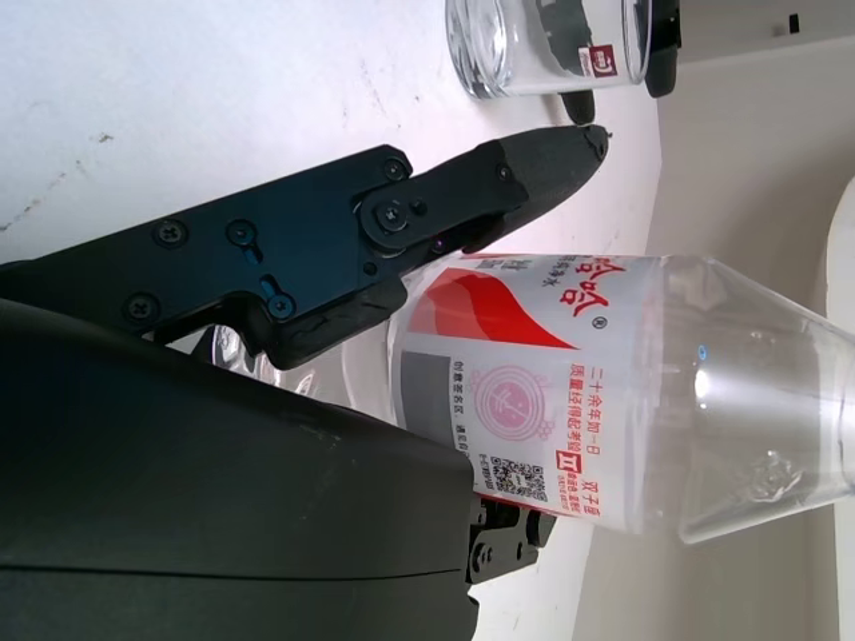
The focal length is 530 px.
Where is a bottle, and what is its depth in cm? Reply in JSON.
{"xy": [631, 394], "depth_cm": 9.8}
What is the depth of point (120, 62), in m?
0.124
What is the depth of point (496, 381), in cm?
10.8
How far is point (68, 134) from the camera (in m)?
0.116
